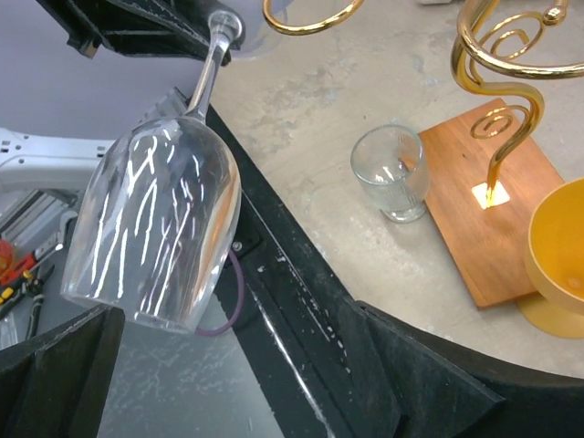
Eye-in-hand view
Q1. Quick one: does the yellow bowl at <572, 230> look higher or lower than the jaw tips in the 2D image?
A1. higher

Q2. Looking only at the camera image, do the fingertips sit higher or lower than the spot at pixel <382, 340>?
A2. higher

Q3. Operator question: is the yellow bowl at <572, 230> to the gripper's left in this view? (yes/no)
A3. no

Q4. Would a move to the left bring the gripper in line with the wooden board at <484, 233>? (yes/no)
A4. no

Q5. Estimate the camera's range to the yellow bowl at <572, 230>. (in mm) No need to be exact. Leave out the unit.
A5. 292

